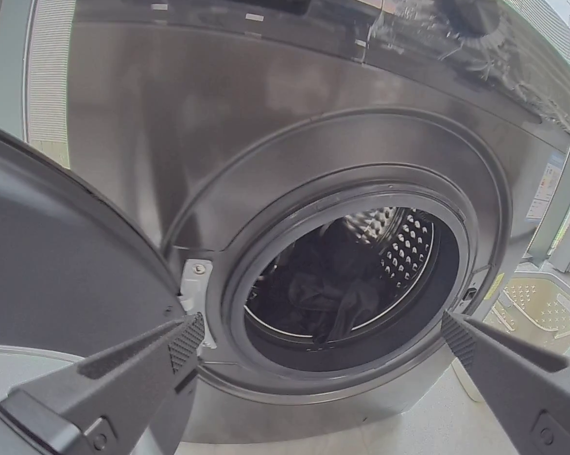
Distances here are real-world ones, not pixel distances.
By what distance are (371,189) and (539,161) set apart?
0.803ft

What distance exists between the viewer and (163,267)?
176 mm

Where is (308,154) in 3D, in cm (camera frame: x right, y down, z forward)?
(1.7, -5.4, 18.1)

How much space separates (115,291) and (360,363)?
0.372 m

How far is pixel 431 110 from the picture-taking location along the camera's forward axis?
0.168 meters

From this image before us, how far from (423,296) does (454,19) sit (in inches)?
14.67

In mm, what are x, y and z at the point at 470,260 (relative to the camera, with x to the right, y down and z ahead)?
(244, 52, 286)

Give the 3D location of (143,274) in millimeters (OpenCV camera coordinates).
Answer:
(-85, 30, 144)

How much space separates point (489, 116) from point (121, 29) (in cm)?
30.6

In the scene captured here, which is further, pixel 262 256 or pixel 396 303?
pixel 396 303

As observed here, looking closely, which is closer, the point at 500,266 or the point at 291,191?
the point at 291,191

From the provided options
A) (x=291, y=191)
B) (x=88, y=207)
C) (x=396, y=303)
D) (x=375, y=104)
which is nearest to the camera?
(x=88, y=207)

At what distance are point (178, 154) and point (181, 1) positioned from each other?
0.101m

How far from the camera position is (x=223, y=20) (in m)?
0.122

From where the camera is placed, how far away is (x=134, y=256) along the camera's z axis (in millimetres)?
136

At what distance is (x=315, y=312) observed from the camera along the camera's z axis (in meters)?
0.427

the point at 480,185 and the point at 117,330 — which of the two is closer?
the point at 117,330

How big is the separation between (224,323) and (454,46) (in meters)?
0.332

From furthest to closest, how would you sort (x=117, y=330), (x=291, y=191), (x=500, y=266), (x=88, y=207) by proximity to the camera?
(x=500, y=266), (x=291, y=191), (x=117, y=330), (x=88, y=207)

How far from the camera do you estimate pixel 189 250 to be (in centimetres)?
21.3

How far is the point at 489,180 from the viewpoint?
21.8 cm

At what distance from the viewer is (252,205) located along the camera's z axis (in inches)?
7.85

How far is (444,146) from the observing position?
0.626 feet
